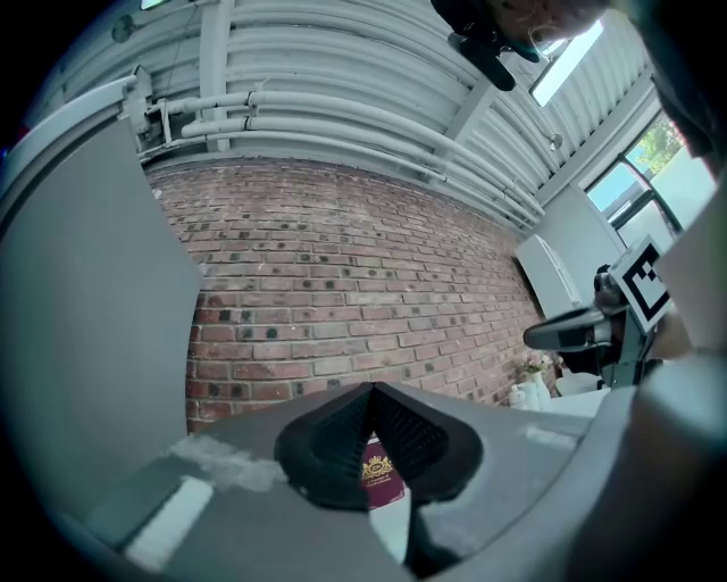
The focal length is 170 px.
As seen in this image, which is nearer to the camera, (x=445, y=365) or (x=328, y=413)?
(x=328, y=413)

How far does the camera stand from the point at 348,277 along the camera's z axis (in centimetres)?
66.6

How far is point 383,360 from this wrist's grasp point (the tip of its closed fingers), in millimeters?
489

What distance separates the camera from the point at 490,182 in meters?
1.290

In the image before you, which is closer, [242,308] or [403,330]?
[242,308]

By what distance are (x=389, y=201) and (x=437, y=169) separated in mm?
646

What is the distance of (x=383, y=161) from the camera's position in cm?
116.1

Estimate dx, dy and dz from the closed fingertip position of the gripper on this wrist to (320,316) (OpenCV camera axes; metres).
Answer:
(-0.167, 0.024, 0.455)

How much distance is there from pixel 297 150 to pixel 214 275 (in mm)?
1097

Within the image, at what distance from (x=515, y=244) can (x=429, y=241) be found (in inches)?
56.33

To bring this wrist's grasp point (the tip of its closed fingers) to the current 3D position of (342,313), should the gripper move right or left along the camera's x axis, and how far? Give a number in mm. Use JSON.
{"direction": "left", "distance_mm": 97}

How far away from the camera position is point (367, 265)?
725 millimetres

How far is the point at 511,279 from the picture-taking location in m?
1.129

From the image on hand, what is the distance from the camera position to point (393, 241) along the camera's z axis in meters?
0.848

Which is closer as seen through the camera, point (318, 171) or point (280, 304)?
point (280, 304)

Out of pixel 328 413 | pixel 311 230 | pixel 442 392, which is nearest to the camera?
pixel 328 413

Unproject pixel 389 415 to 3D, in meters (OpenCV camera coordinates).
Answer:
(0.012, 0.069, 0.085)

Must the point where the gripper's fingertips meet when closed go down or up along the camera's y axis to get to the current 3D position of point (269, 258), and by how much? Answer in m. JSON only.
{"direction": "up", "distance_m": 0.189}

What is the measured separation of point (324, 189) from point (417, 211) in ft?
2.021

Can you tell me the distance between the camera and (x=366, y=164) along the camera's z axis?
116.8cm

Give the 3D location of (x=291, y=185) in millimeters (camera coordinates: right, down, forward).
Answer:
(-431, -611, 827)

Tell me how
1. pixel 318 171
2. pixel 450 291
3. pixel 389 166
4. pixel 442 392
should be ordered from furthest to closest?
1. pixel 389 166
2. pixel 318 171
3. pixel 450 291
4. pixel 442 392

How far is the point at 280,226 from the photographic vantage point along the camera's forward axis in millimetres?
678

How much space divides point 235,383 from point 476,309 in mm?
1072

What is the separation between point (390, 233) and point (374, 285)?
0.348m

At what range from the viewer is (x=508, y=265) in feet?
3.987

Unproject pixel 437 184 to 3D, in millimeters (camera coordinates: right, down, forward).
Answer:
(640, -999, 1347)
